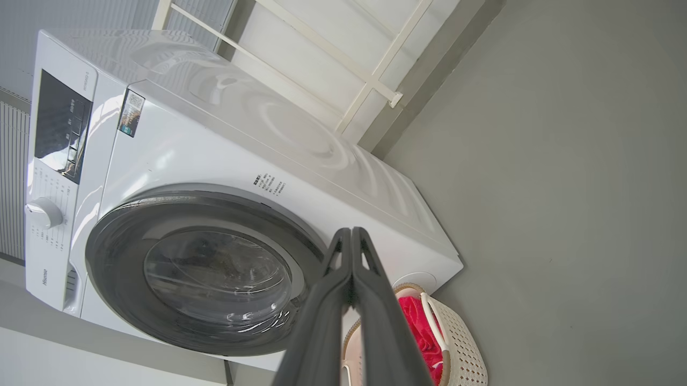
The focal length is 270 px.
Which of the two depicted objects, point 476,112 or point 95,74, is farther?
point 476,112

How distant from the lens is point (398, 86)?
137.9 centimetres

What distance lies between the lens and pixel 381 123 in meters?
1.325

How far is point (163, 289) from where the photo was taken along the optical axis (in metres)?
0.574

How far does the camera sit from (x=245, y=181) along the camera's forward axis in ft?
1.444

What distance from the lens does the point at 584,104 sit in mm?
560

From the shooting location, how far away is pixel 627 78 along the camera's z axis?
49.8 cm

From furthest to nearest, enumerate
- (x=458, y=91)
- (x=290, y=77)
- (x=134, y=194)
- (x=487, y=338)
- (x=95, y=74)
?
(x=290, y=77) → (x=458, y=91) → (x=487, y=338) → (x=134, y=194) → (x=95, y=74)

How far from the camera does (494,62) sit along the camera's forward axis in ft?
3.024

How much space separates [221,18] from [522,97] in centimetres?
118.5

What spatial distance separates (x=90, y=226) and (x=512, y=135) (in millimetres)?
976

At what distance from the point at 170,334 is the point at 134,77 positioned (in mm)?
541

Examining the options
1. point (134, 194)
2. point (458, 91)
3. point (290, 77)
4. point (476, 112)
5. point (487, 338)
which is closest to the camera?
point (134, 194)

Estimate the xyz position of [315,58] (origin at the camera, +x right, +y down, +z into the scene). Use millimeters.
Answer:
(-120, -724, 1197)

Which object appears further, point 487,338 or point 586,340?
point 487,338

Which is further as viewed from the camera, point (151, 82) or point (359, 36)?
point (359, 36)

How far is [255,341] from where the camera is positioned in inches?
25.06

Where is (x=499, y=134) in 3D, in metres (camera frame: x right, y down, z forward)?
(0.455, -0.236, 0.751)

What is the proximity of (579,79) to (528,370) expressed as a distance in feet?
2.154

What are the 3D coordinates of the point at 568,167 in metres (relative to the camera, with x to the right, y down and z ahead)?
(0.473, -0.100, 0.533)

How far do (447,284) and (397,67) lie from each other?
115.5cm

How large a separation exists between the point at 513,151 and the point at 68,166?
3.102ft

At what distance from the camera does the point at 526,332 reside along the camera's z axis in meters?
0.466
